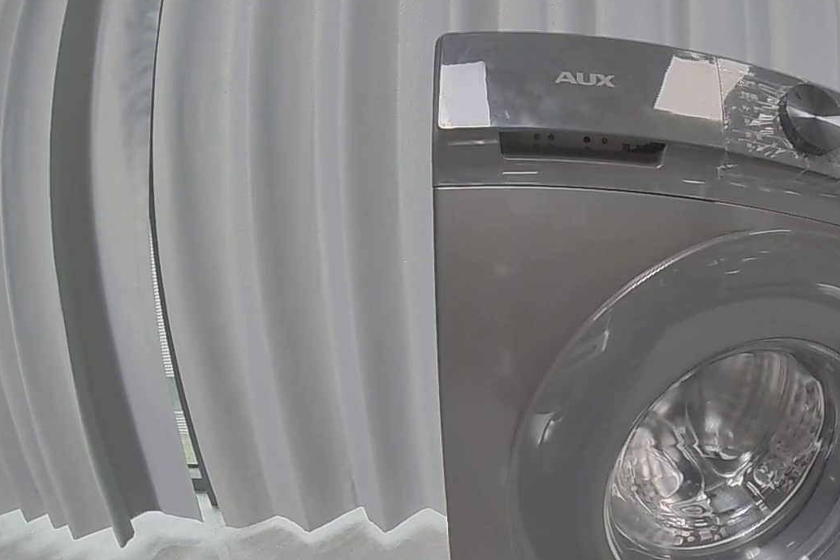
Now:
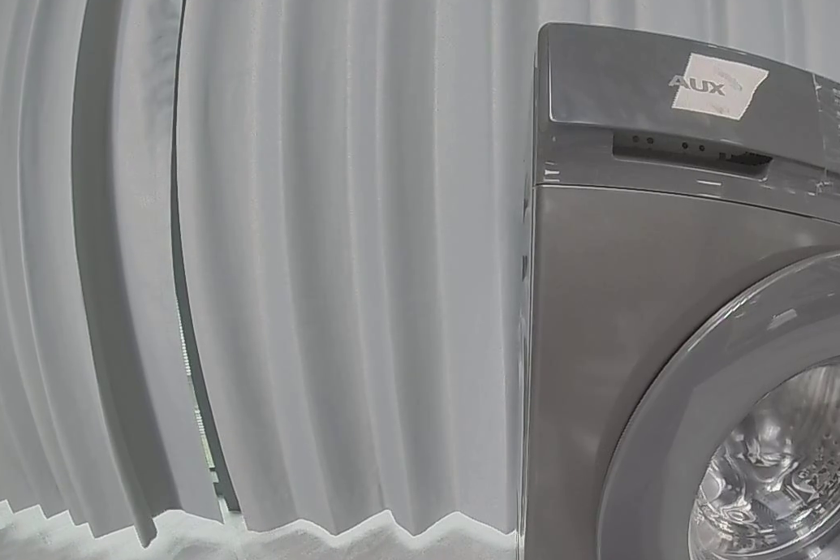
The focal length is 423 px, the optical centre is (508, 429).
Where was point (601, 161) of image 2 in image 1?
[492, 162]
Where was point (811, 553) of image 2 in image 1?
[748, 552]
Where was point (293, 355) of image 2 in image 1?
[264, 355]
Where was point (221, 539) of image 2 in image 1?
[199, 536]
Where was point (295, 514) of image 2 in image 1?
[271, 511]
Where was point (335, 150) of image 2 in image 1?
[302, 156]
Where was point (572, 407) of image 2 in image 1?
[478, 398]
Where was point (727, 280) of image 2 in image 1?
[625, 270]
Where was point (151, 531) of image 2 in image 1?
[128, 532]
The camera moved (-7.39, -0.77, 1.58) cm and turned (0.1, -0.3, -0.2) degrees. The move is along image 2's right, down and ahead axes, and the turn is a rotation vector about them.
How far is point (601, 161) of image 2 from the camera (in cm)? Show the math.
In image 1: (492, 162)
Lens distortion: too large to triangulate
Depth ≈ 25.6 cm
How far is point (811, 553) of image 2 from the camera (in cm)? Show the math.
In image 1: (748, 552)
Lens distortion: too large to triangulate
Depth ≈ 44.0 cm
